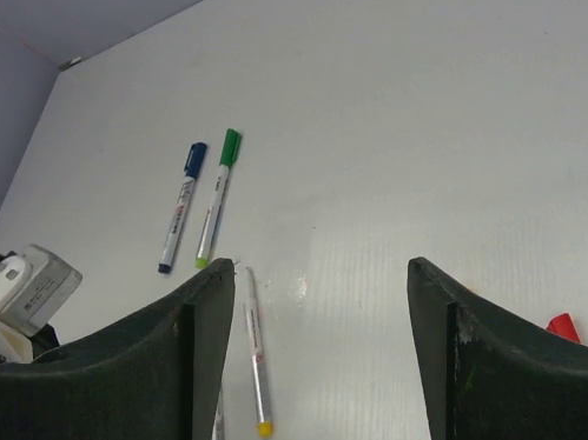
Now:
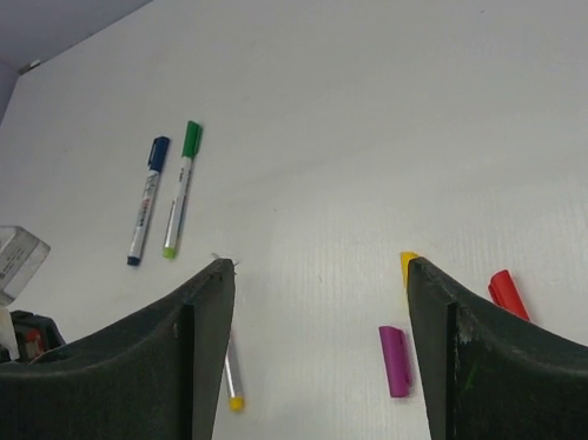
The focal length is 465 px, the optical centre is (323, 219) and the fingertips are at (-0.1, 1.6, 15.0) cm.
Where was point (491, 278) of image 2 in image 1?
[550, 320]
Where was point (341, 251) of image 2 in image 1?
[383, 276]
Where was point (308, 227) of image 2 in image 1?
[348, 248]
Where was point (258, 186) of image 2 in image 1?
[297, 201]
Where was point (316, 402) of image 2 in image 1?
[349, 434]
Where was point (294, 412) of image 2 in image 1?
[324, 439]
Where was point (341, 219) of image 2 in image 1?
[384, 242]
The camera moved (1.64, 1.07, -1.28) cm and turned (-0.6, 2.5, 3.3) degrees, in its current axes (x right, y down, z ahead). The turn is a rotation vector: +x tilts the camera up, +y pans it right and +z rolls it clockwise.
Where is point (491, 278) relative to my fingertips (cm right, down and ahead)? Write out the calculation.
Match in image 1: (550, 320)
Lens distortion: small
Corrected for the turn = (550, 320) rotated by (0.6, -2.5, -3.3) degrees = (530, 301)
Disparity in x = 530 − 491 = 39 px
Pixels from centre = 530 − 323 = 207 px
Depth = (focal length × move right − pixels from centre × move ahead) ÷ disparity = (465 × 1.64 − 207 × (-1.28)) ÷ 39 = (762.6 − (-264.96)) ÷ 39 = 1027.56 ÷ 39 = 26.3 cm
Right of the camera = (x − centre x) × depth ÷ focal length = (491 − 323) × 26.3 ÷ 465 = 9.5 cm
Down from the camera = (y − centre y) × depth ÷ focal length = (278 − 219) × 26.3 ÷ 465 = 3.3 cm
Offset = (right, down, depth) − fingertips = (9.5, 3.3, 26.3) − (-0.1, 1.6, 15.0) = (9.6, 1.7, 11.3) cm
Between the fingers? no
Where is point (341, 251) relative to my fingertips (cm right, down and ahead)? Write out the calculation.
Match in image 1: (383, 276)
Lens distortion: small
Corrected for the turn = (383, 276) rotated by (0.6, -2.5, -3.3) degrees = (365, 268)
Disparity in x = 365 − 341 = 24 px
Pixels from centre = 365 − 323 = 42 px
Depth = (focal length × move right − pixels from centre × move ahead) ÷ disparity = (465 × 1.64 − 42 × (-1.28)) ÷ 24 = (762.6 − (-53.76)) ÷ 24 = 816.36 ÷ 24 = 34.0 cm
Right of the camera = (x − centre x) × depth ÷ focal length = (341 − 323) × 34.0 ÷ 465 = 1.3 cm
Down from the camera = (y − centre y) × depth ÷ focal length = (251 − 219) × 34.0 ÷ 465 = 2.3 cm
Offset = (right, down, depth) − fingertips = (1.3, 2.3, 34.0) − (-0.1, 1.6, 15.0) = (1.4, 0.7, 19.0) cm
Between the fingers? no
